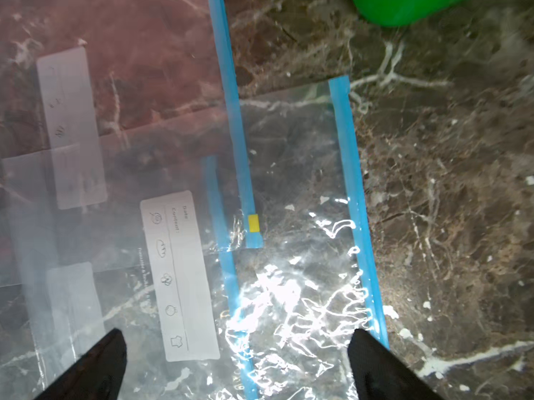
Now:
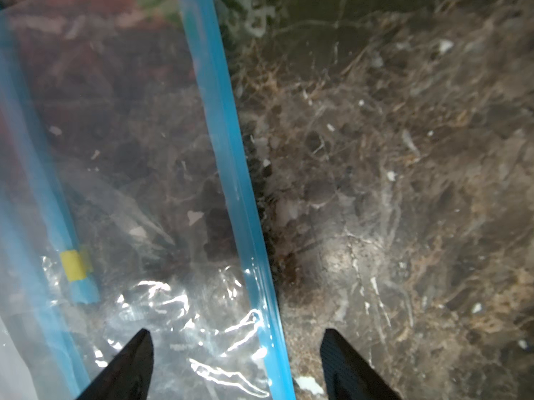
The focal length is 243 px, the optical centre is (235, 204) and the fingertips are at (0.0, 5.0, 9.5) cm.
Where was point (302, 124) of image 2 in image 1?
[385, 153]
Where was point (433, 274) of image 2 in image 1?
[461, 236]
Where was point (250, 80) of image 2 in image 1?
[359, 132]
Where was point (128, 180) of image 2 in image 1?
[289, 179]
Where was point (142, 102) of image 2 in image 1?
[302, 140]
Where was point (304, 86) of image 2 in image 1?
[386, 136]
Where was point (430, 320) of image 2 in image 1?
[462, 266]
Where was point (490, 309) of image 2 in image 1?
[497, 259]
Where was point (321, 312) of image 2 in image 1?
[396, 259]
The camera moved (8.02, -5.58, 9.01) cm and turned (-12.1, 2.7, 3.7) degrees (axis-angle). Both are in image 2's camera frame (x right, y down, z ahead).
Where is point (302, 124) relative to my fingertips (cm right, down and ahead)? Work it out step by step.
Same point in image 1: (385, 153)
Lens distortion: small
Corrected for the turn = (385, 153) rotated by (12.1, -2.7, -3.7) degrees = (374, 88)
Parallax in x = 374 - 302 = 72 px
Pixels from centre = 374 - 235 = 139 px
Depth = (focal length · move right - pixels from centre · move ahead) / parallax = (243 · 8.02 - 139 · 9.01) / 72 = (1948.86 - 1252.39) / 72 = 696.47 / 72 = 9.7 cm
Right of the camera ≈ 2.7 cm
Down from the camera ≈ -3.0 cm
From the fingertips = (right, down, depth) - fingertips = (2.7, -3.0, 9.7) - (0.0, 5.0, 9.5) = (2.7, -8.0, 0.2) cm
Between the fingers? no
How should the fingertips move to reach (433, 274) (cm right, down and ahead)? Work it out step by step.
Same point in image 1: (461, 236)
Lens distortion: small
Corrected for the turn = (461, 236) rotated by (12.1, -2.7, -3.7) degrees = (441, 171)
Parallax in y = 171 - 274 = -103 px
Pixels from centre = 171 - 204 = -33 px
Depth = (focal length · move down - pixels from centre · move ahead) / parallax = (243 · (-5.58) - (-33) · 9.01) / (-103) = (-1355.94 - (-297.33)) / (-103) = -1058.61 / (-103) = 10.3 cm
Right of the camera ≈ 8.5 cm
Down from the camera ≈ 2.8 cm
From the fingertips = (right, down, depth) - fingertips = (8.5, 2.8, 10.3) - (0.0, 5.0, 9.5) = (8.5, -2.2, 0.8) cm
Between the fingers? no
